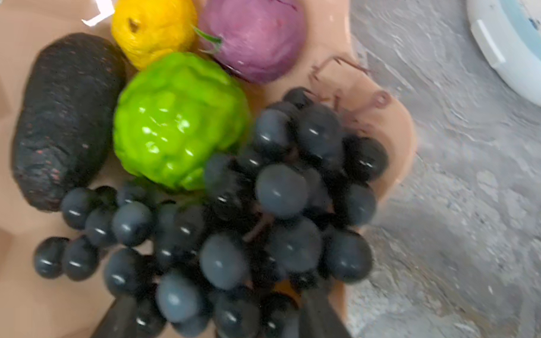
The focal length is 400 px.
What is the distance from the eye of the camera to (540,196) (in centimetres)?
26.4

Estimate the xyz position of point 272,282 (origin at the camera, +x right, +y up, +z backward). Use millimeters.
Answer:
(-1, -40, -171)

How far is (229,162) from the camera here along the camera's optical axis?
0.18 meters

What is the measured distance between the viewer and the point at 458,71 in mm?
279

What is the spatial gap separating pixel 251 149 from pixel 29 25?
164 millimetres

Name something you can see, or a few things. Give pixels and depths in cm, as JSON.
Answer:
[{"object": "yellow ball", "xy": [154, 23], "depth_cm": 19.8}, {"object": "purple ball", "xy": [254, 27], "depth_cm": 19.0}, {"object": "bumpy lime-green ball", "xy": [177, 119], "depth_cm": 17.7}, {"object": "dark avocado", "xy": [67, 119], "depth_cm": 18.7}]

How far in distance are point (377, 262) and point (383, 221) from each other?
21 mm

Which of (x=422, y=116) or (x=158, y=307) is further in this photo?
(x=422, y=116)

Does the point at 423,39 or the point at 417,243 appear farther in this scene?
the point at 423,39

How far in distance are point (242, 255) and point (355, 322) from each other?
11.0 cm

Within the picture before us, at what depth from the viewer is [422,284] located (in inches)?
9.68

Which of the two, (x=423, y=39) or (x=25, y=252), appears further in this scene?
(x=423, y=39)

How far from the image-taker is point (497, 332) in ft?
0.80

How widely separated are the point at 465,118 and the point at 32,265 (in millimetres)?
260

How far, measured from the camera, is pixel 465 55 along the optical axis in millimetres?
283

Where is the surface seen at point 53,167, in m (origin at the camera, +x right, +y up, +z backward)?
(-0.106, 0.000, -0.186)

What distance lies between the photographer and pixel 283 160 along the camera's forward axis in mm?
160

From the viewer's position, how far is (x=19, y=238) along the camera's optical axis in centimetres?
20.5
